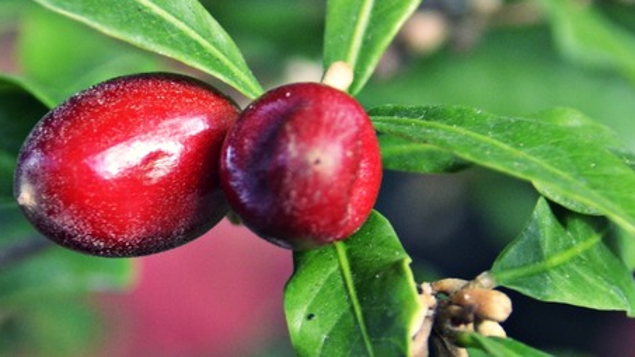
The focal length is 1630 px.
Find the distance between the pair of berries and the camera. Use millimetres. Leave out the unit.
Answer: 171
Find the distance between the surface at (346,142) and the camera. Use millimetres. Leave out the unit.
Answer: 164
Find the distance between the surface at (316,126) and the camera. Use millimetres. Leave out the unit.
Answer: 163
